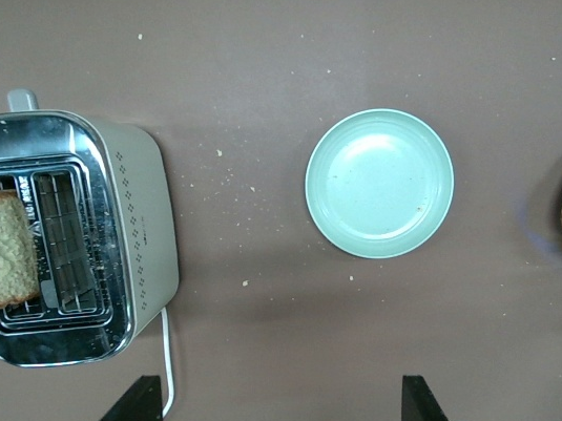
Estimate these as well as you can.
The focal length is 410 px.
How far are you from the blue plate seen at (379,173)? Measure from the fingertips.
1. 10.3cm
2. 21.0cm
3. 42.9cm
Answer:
3
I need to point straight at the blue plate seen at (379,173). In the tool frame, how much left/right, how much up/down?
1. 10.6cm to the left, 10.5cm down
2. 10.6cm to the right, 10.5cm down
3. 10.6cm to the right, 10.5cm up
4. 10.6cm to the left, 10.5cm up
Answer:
3
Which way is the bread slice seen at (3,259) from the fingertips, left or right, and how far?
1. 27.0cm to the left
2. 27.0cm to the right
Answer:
1
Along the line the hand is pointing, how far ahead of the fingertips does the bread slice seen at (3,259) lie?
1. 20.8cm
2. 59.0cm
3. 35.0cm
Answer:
1
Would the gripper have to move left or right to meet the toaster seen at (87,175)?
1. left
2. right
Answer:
1
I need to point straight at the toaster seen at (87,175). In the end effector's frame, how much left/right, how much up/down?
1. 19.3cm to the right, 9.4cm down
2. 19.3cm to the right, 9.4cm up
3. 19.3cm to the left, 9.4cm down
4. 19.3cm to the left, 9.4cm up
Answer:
4
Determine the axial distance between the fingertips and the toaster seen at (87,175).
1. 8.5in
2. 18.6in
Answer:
1
